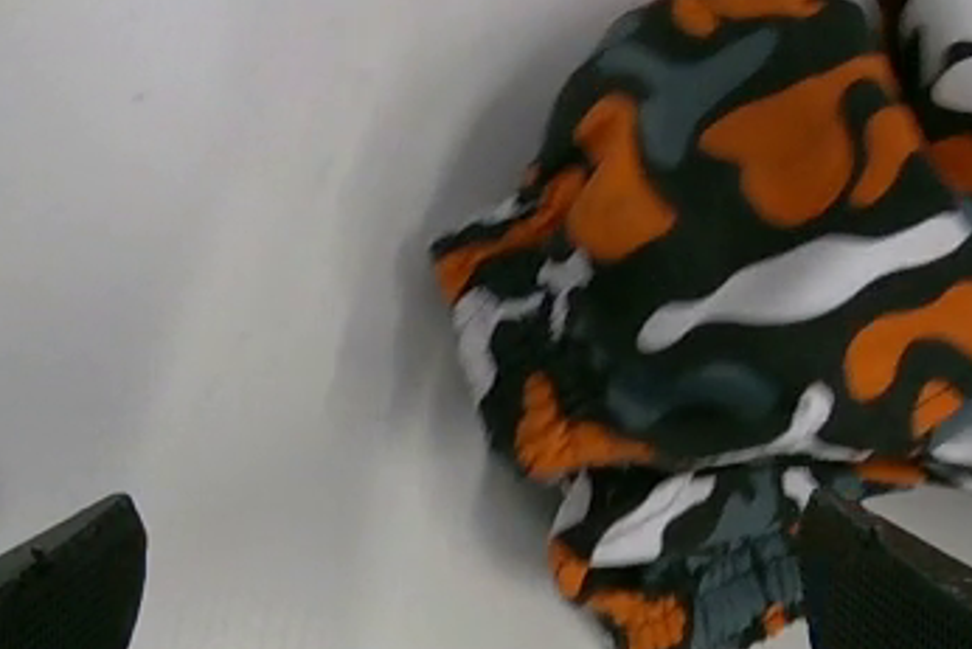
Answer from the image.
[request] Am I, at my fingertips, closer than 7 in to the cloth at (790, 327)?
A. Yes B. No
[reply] A
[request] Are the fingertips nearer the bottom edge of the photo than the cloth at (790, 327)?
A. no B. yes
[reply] B
